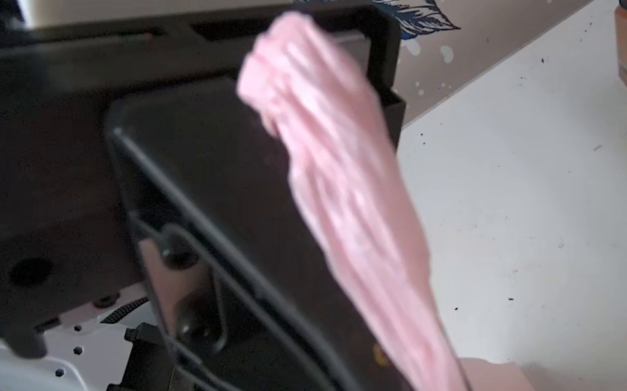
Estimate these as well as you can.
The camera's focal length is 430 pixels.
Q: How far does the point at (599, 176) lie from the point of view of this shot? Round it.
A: 40 cm
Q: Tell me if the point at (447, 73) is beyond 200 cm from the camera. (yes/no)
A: no
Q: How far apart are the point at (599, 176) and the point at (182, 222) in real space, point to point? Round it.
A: 44 cm
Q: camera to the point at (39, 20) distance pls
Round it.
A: 10 cm
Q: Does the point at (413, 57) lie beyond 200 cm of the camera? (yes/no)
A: no
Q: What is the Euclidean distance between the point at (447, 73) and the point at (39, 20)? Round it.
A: 62 cm
